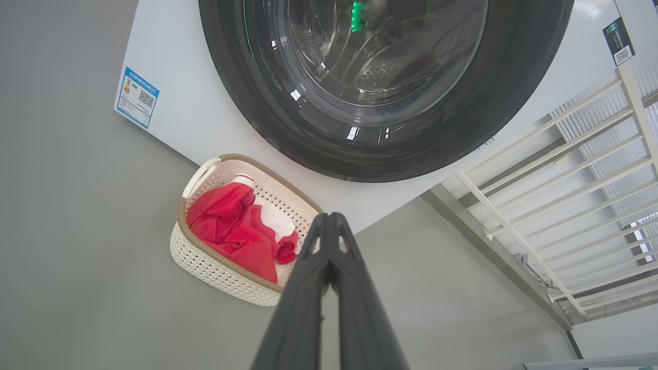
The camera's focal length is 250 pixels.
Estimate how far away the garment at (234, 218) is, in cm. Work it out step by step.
Real size ≈ 17.6 cm
Edge pixels: (208, 191), (274, 261)
Size in pixels = √((274 - 208)² + (261 - 191)²) = 96 px
Depth = focal length · real size / size in pixels = 250 · 17.6 / 96 = 45.8 cm
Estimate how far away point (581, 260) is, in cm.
169.8
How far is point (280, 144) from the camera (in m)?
0.45
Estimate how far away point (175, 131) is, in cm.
51.1
